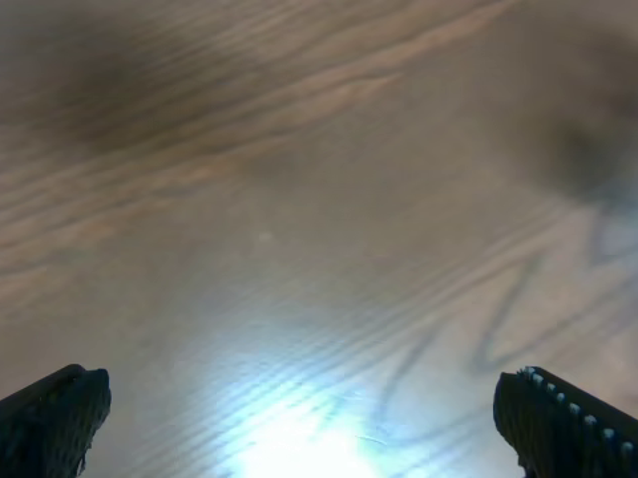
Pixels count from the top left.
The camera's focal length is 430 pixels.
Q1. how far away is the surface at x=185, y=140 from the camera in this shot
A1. 0.299 m.

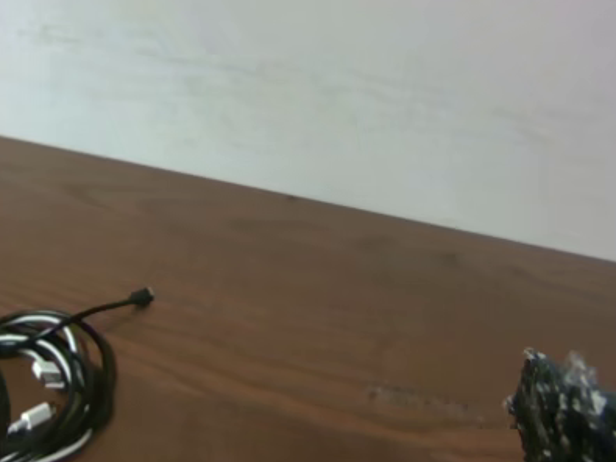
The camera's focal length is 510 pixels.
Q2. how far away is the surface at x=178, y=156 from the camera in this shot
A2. 0.628 m.

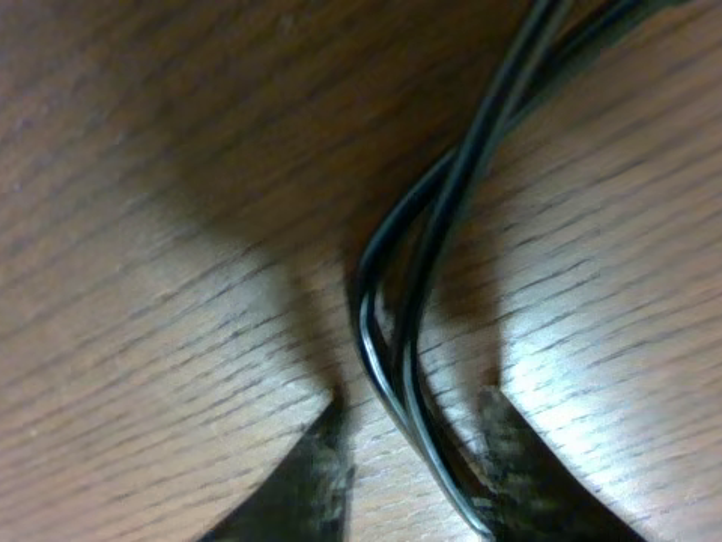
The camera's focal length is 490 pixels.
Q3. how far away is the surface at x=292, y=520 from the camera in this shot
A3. 0.064 m.

